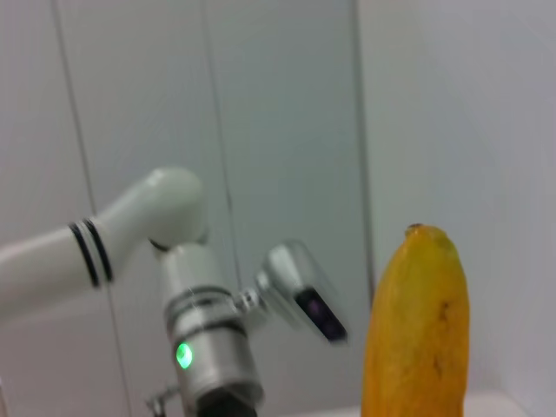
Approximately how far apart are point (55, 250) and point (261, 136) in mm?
1033

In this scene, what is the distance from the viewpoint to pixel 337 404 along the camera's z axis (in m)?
1.616

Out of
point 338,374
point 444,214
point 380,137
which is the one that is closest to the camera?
point 444,214

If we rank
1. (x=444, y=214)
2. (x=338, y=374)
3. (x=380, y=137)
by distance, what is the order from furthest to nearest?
(x=338, y=374)
(x=380, y=137)
(x=444, y=214)

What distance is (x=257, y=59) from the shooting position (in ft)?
4.612

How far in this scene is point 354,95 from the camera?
4.695 feet

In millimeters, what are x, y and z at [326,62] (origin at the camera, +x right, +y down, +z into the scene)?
(113, -396, 1406)

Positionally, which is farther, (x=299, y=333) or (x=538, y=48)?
(x=299, y=333)

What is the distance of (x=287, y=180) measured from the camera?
1.477m

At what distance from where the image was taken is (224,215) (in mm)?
1497

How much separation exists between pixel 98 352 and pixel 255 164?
0.725 metres

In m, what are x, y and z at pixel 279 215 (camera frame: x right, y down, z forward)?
(-0.013, 0.013, 1.498)

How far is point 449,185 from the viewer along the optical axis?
883mm

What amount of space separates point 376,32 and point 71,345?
120.6 cm

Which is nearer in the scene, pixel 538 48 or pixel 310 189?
pixel 538 48

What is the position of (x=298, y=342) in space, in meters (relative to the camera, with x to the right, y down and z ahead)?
(0.043, 0.395, 1.571)

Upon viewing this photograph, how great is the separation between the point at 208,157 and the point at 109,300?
50.8 centimetres

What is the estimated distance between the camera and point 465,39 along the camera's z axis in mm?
756

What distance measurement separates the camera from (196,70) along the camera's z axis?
141.2 centimetres

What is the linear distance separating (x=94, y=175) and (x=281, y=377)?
31.71 inches

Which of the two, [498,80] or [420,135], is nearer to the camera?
[498,80]

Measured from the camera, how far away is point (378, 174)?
1.311 metres

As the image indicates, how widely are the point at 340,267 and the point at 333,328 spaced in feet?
3.730
